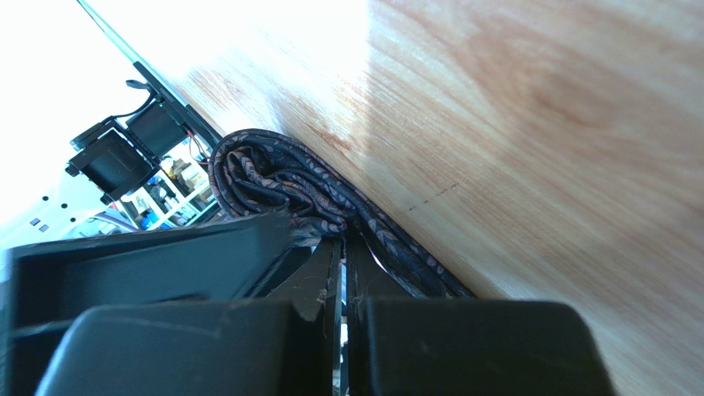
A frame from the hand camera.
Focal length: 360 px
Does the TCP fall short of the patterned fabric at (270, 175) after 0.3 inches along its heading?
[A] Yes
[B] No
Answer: A
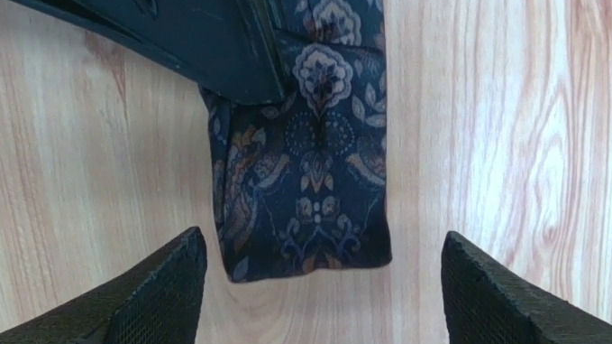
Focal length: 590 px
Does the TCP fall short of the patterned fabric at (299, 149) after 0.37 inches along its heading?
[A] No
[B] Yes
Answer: B
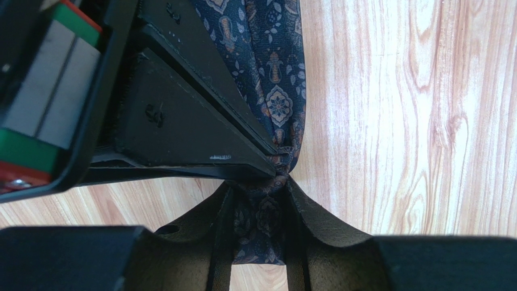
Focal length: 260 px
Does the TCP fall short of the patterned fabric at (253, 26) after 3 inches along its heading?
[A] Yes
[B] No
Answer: B
